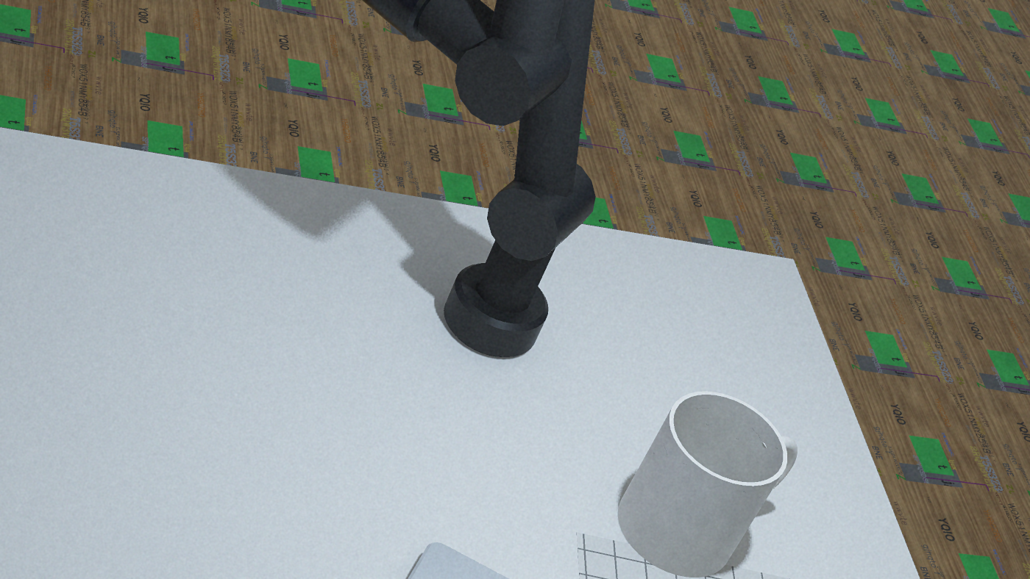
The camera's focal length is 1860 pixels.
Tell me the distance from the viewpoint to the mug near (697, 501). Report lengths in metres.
approx. 1.24 m
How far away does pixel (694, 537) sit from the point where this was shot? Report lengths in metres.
approx. 1.26 m
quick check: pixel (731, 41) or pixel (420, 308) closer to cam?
pixel (420, 308)
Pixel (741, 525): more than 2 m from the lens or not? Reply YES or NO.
NO
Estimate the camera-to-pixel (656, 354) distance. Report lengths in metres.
approx. 1.46 m
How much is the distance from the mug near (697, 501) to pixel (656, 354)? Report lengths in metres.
approx. 0.24 m
